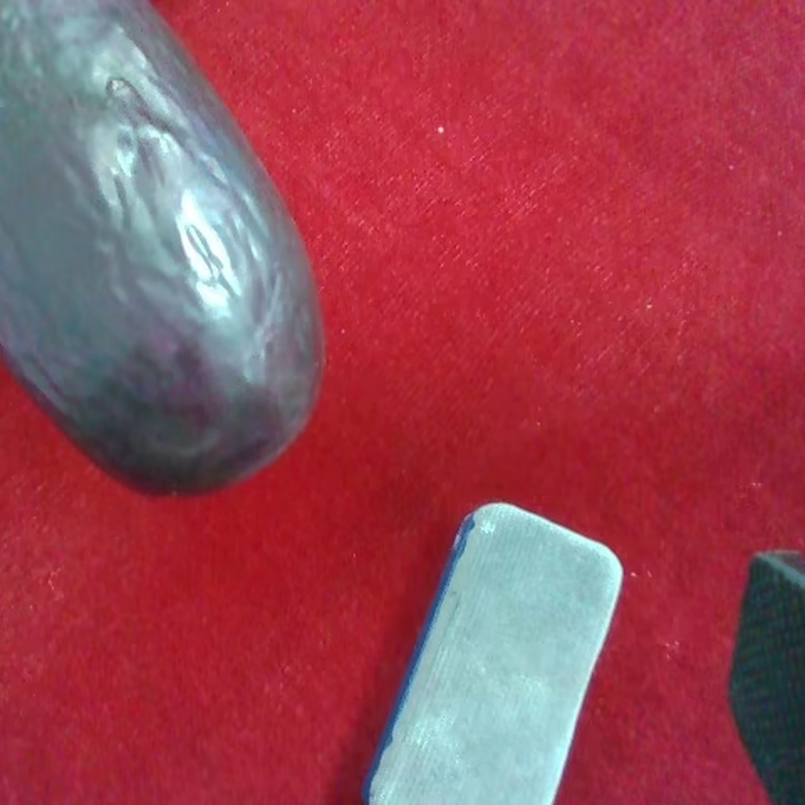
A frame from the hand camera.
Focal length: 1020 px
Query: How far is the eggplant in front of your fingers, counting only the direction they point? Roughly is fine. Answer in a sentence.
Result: The forward offset of the eggplant from the gripper's fingertips along the gripper's axis is 0.02 m.
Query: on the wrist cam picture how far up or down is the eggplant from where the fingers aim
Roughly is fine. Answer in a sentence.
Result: Viewed through the wrist-mounted camera, the eggplant is displaced vertically from the gripper's boresight by 0.05 m up.
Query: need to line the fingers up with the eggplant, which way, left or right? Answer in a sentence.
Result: To grasp the eggplant, the jaws have to slide left.
